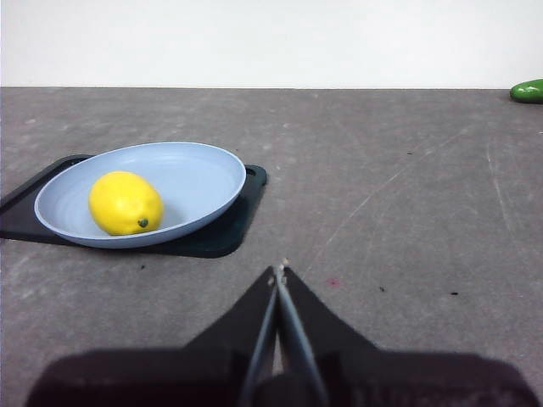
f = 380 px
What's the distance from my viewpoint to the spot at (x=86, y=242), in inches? about 12.3 in
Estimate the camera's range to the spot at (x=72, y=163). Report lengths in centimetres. about 48.9 cm
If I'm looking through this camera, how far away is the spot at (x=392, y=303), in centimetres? about 28.4 cm
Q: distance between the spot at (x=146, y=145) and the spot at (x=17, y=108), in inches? about 15.8 in
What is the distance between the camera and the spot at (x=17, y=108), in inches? about 27.4 in
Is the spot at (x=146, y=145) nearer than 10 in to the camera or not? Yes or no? no
